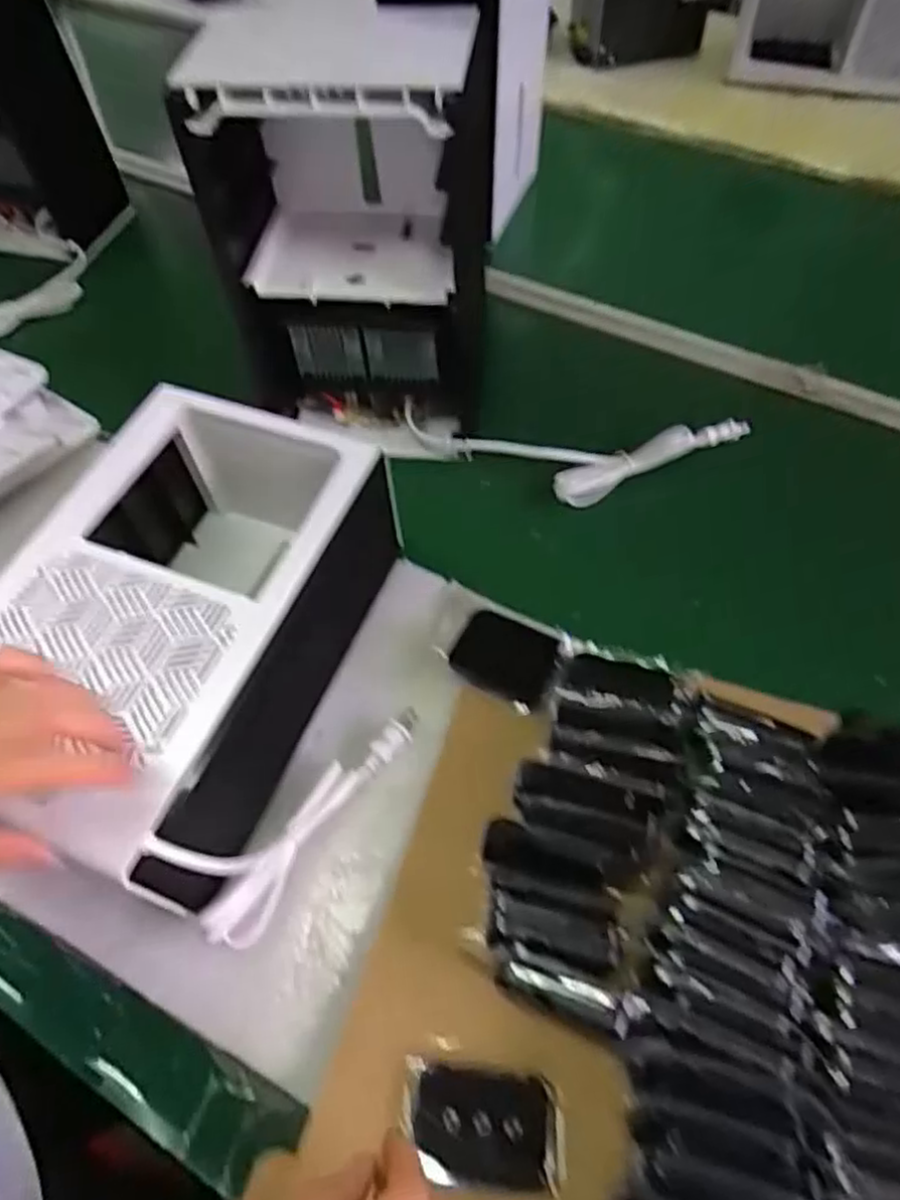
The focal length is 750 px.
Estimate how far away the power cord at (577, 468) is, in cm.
74.7
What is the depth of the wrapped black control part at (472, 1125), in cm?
44.3
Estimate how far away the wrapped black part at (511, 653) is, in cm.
59.9
